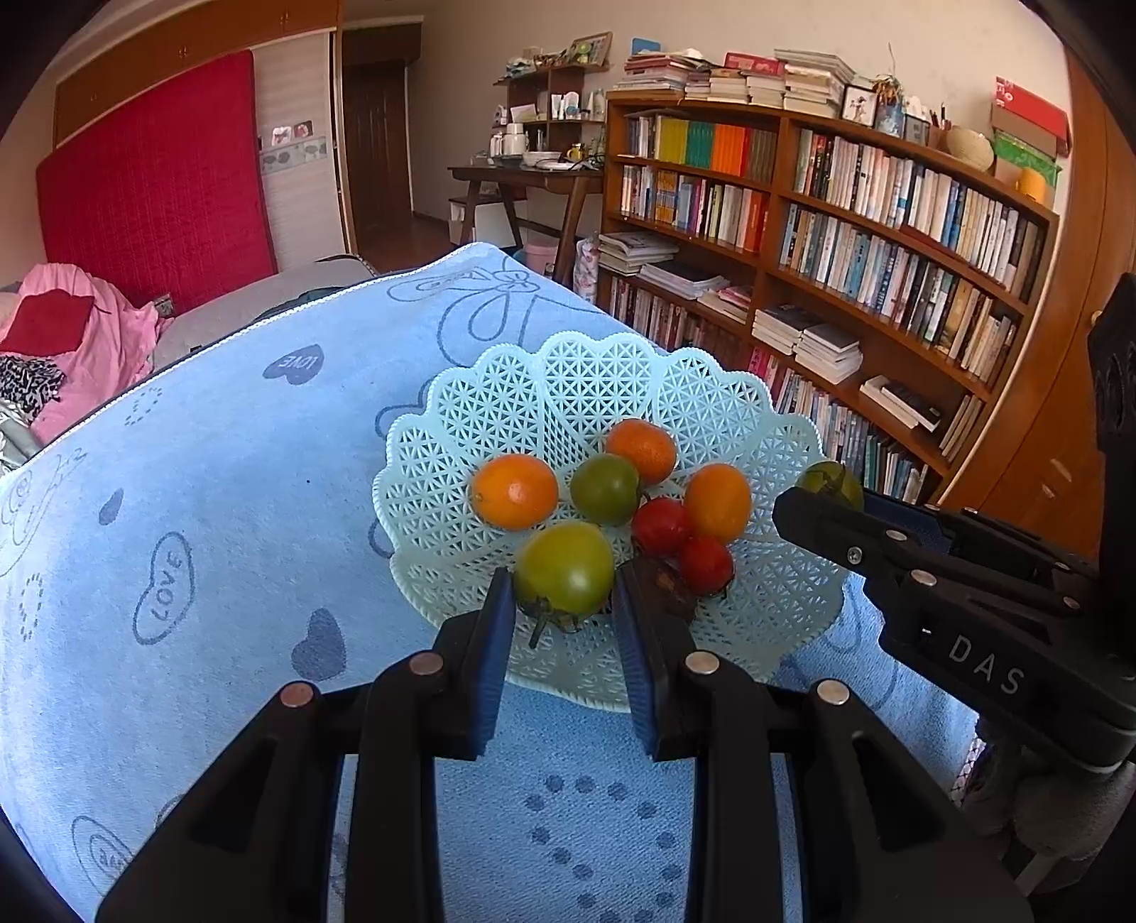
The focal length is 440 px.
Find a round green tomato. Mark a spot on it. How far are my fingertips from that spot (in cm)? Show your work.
Where the fingertips would meet: pixel (562, 583), depth: about 13.1 cm
Round green tomato: pixel (605, 485), depth: about 20.8 cm
Forward = object depth - fingertip depth = 20.8 - 13.1 = 7.7 cm
Right of the fingertips: about 2.0 cm
Down from the fingertips: about -2.7 cm
Straight-line distance = sqrt(forward^2 + right^2 + down^2) = sqrt(7.7^2 + 2.0^2 + (-2.7)^2) = 8.4 cm
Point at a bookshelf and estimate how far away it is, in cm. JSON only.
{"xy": [897, 353], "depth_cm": 105.0}
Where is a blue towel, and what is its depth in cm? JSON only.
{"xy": [195, 552], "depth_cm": 19.9}
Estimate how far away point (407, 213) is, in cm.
448.0
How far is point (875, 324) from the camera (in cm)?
93.4
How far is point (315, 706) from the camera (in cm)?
6.2
